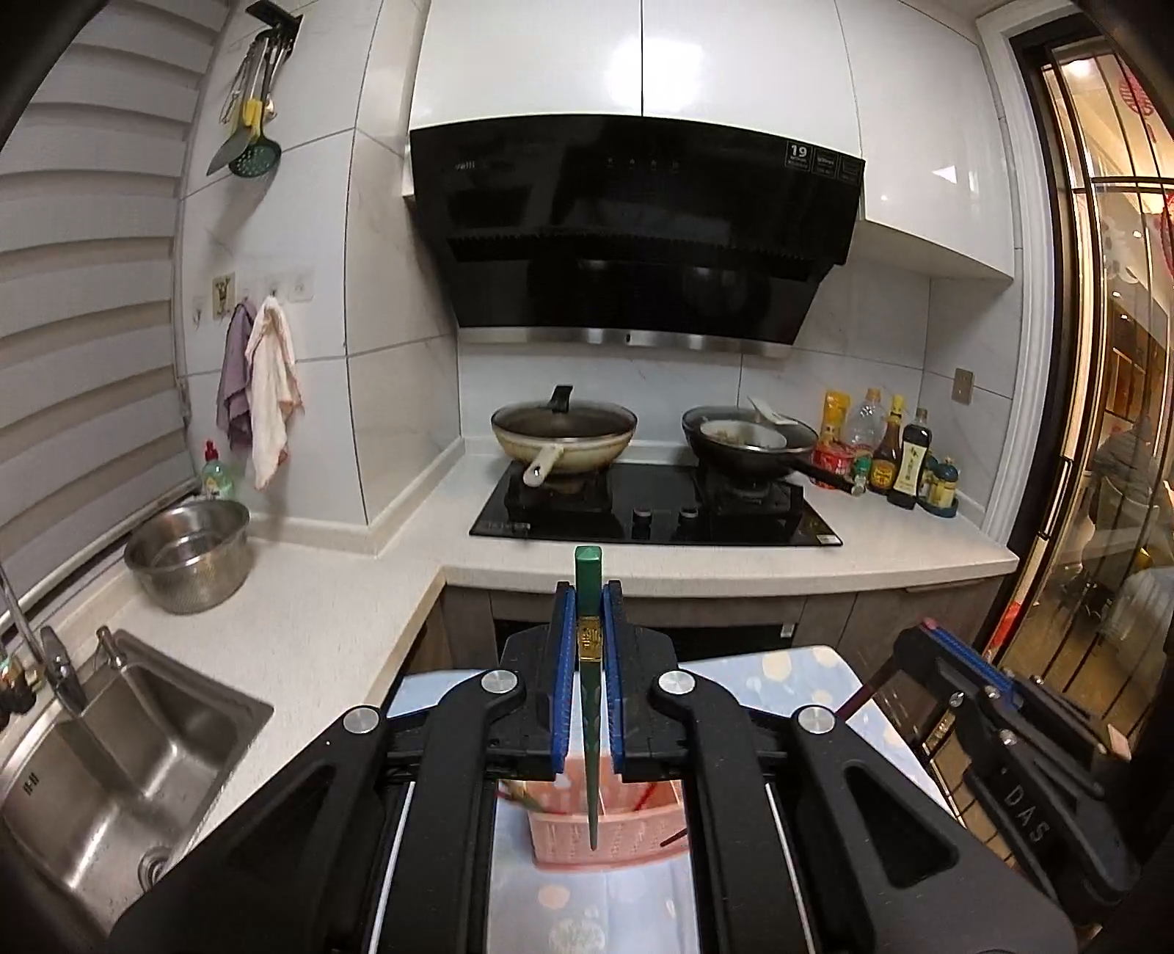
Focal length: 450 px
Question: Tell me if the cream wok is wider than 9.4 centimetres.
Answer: yes

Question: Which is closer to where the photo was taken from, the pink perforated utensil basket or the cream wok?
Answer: the pink perforated utensil basket

